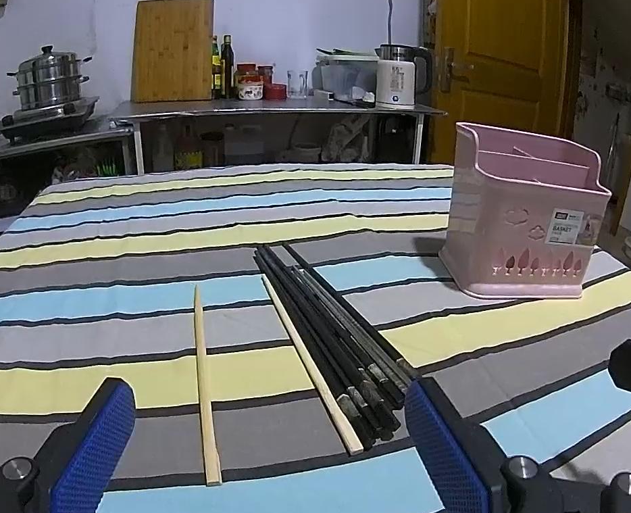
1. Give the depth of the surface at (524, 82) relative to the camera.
1650 mm or so.
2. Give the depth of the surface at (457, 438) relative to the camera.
86 mm or so.
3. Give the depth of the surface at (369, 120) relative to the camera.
1788 mm or so.
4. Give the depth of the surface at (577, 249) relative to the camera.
341 mm or so.
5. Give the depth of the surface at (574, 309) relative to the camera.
338 mm or so.
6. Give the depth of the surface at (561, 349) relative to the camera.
287 mm or so.
